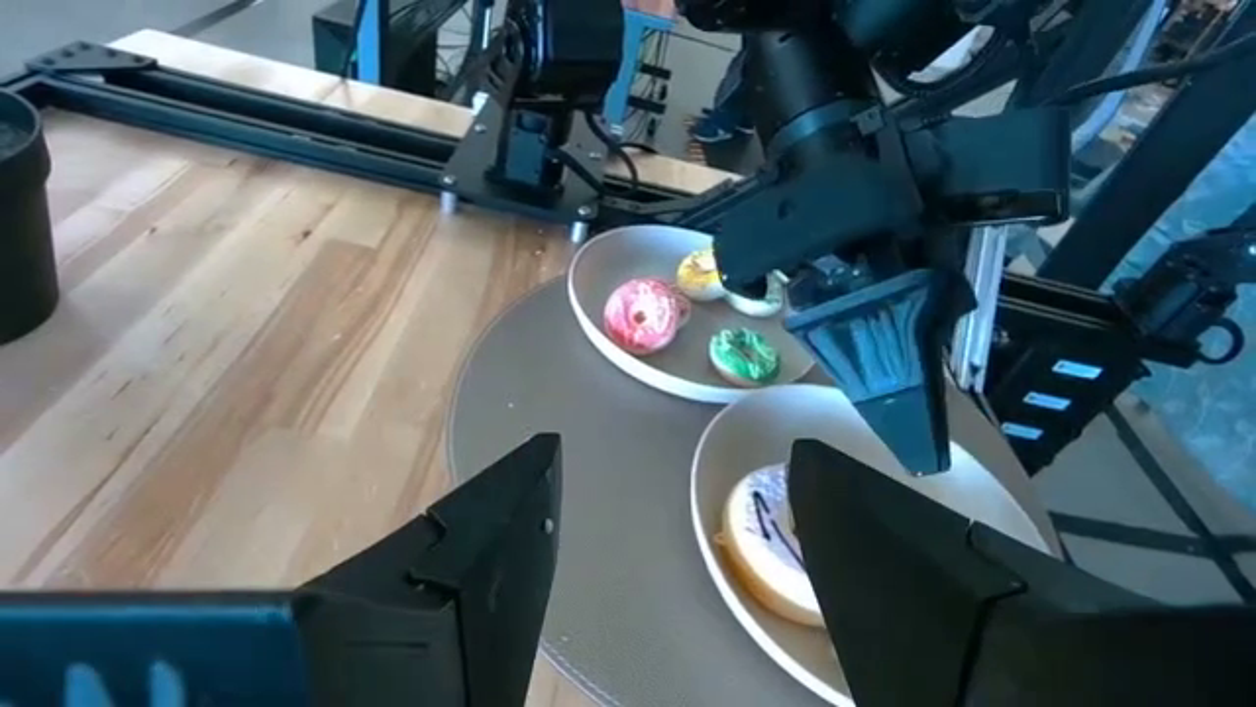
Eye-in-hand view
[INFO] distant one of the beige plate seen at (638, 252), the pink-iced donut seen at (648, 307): beige plate
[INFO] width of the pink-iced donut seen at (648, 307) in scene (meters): 0.05
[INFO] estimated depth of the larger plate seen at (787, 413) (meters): 0.40
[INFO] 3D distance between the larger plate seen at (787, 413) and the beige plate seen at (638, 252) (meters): 0.20
